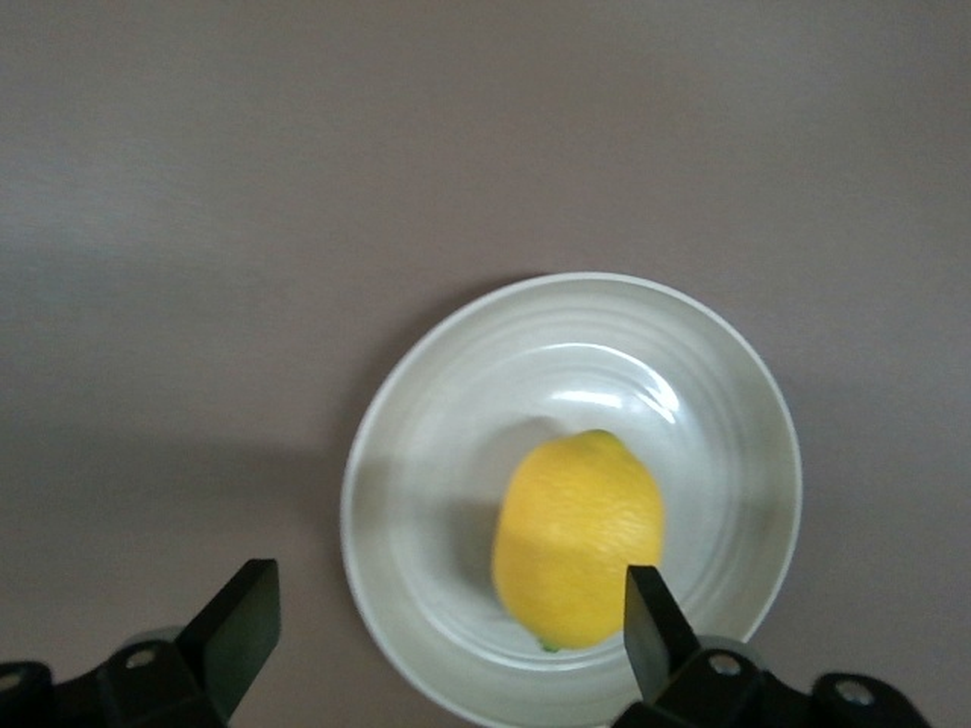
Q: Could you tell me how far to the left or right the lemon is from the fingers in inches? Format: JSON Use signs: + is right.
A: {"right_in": 1.7}
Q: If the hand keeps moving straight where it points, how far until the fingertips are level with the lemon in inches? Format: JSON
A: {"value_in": 1.8}
